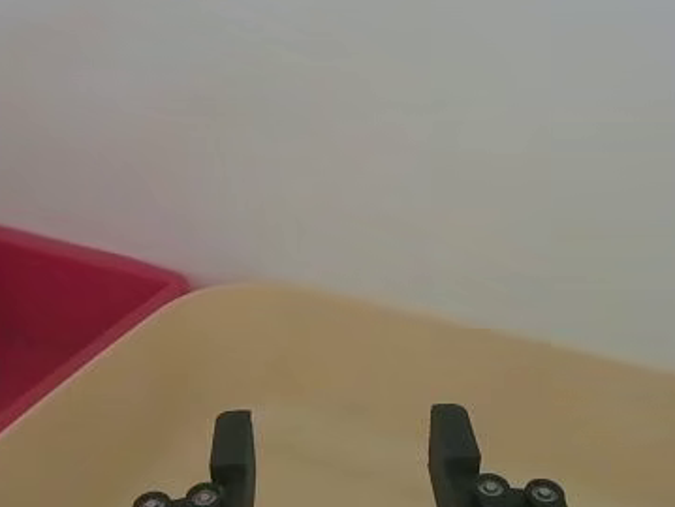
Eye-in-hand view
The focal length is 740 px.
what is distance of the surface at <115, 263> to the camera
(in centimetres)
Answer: 38.4 centimetres, roughly.
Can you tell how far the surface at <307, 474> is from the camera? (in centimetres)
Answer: Looks like 34.2 centimetres.
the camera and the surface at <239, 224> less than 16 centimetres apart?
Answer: no
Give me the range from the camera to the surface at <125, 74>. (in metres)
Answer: 0.351 metres, roughly.
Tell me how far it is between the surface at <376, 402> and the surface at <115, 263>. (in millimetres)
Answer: It comes to 154 millimetres.
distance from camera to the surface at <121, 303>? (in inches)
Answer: 15.1 inches from the camera.
